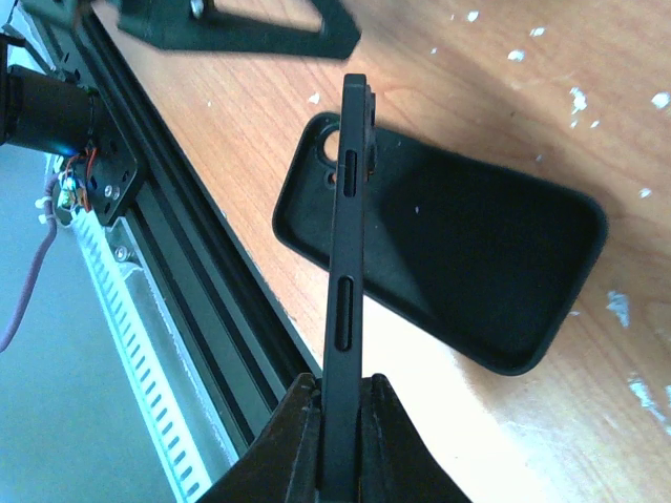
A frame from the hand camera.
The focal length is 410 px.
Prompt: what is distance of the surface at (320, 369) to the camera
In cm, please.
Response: Somewhere near 22.3cm.

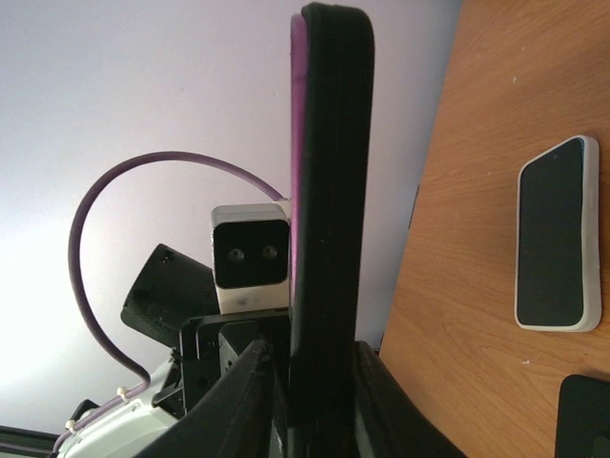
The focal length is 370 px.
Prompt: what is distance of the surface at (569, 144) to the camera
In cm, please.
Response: Somewhere near 29.2cm.

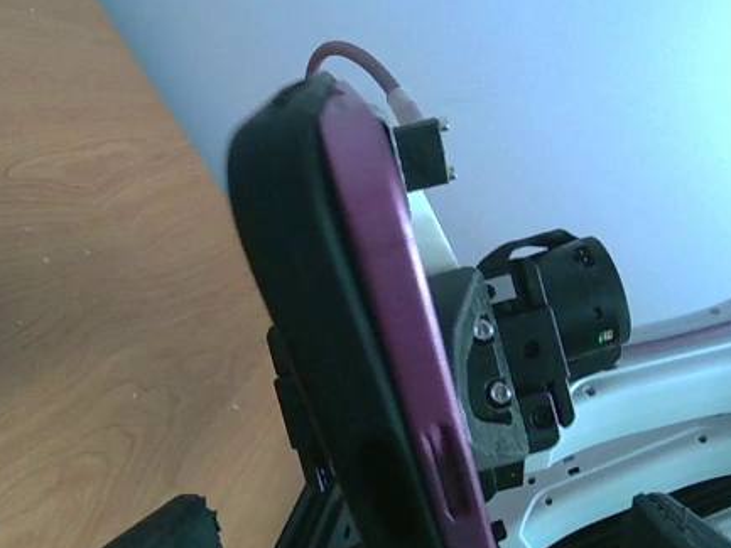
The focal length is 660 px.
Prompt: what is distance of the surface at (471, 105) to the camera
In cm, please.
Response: Somewhere near 71.1cm.

